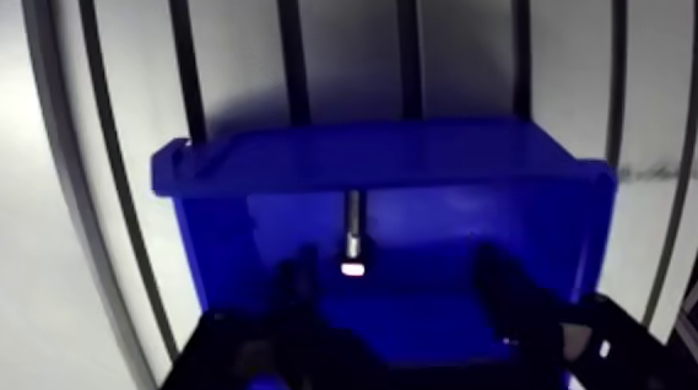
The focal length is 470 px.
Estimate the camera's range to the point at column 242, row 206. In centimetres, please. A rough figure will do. roughly 22 centimetres
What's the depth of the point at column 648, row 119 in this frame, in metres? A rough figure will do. roughly 0.20 metres
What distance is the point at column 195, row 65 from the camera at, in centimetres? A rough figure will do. roughly 21 centimetres
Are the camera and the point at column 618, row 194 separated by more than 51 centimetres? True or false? false
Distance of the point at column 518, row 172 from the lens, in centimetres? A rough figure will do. roughly 14 centimetres
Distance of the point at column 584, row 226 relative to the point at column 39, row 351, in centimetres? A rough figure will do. roughly 34 centimetres
